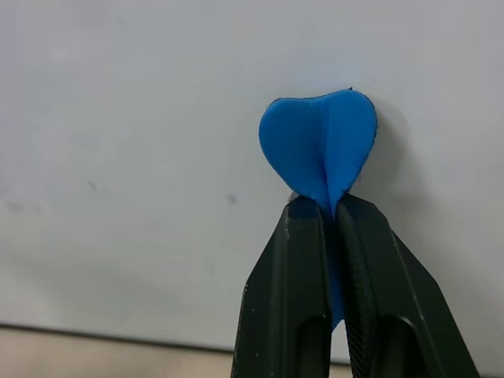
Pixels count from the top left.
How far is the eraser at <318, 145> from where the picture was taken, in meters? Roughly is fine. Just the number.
0.09
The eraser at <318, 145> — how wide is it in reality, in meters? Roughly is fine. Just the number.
0.03
